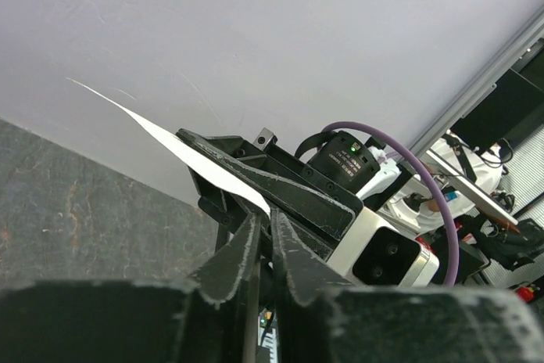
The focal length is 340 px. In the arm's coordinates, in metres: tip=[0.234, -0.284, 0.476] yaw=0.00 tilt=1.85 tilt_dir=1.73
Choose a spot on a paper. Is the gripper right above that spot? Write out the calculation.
Paper: pixel (219, 177)
Where the gripper would land: below the picture
Gap right in the picture ≈ -0.020 m
Gap up in the picture ≈ 0.039 m
Picture right, in the arm's axes = (cos(yaw), sin(yaw)) = (cos(0.00), sin(0.00)) = (1.000, 0.000)
Picture up, in the arm's axes = (-sin(yaw), cos(yaw)) = (0.000, 1.000)
Move = gap right × picture right + gap up × picture up = -0.020 × (1.000, 0.000) + 0.039 × (0.000, 1.000) = (-0.020, 0.039) m
New position = tip + move = (0.234, -0.284) + (-0.020, 0.039) = (0.214, -0.245) m
Length of the move = √((-0.020)² + 0.039²) = 0.044 m
Lined up (within 0.02 m)? 0.044 ≥ 0.02, so no
